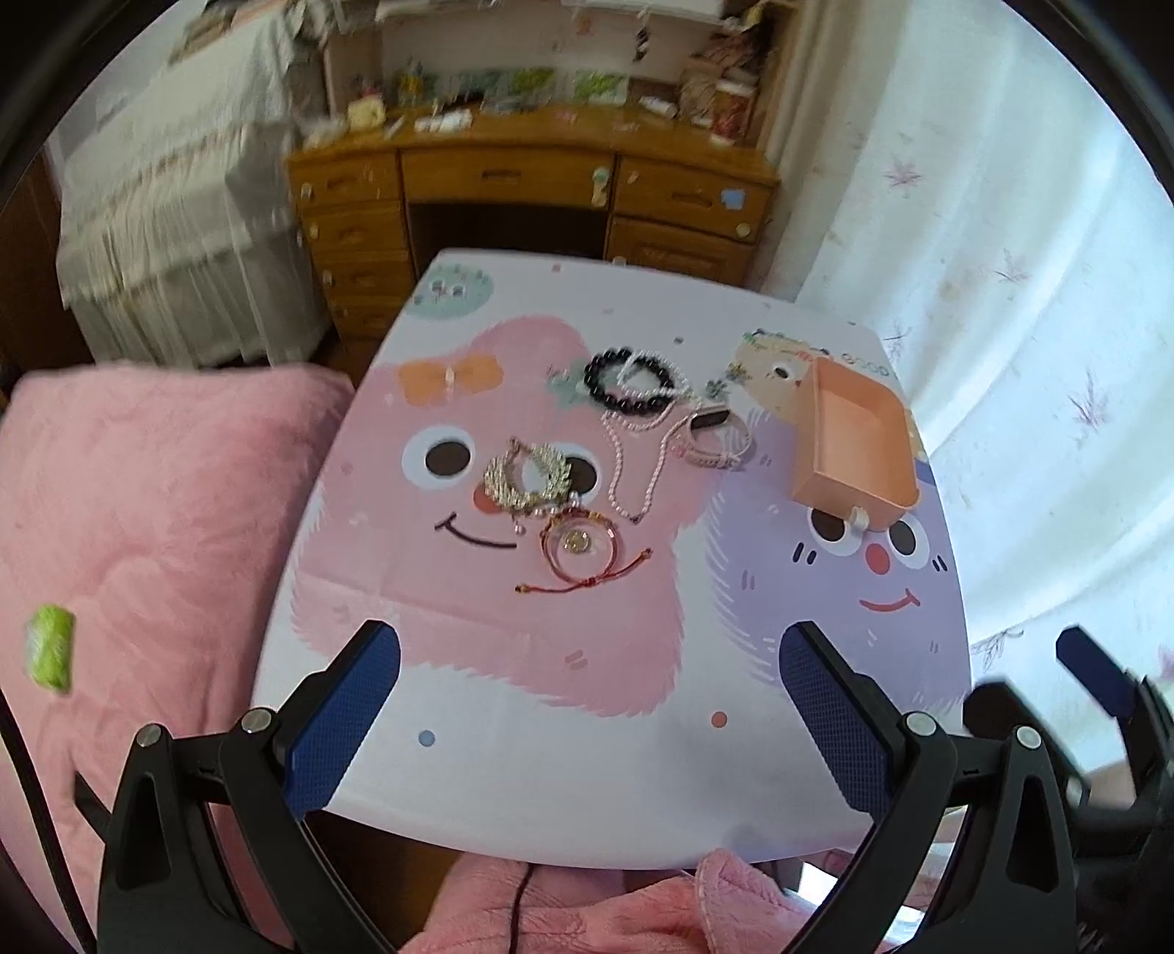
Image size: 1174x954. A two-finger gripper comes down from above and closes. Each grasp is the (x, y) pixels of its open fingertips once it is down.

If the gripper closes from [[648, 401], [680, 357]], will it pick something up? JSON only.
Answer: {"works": false, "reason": "finger_hits_object"}

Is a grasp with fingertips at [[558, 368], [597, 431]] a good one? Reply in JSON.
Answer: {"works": false, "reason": "misses"}

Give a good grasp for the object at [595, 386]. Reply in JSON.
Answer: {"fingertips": [[588, 359], [632, 418]]}

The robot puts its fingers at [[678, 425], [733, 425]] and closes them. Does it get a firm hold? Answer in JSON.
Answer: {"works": true}

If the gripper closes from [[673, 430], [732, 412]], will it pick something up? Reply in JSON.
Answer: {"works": true}

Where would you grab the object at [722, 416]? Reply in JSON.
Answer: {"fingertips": [[678, 405], [732, 440]]}

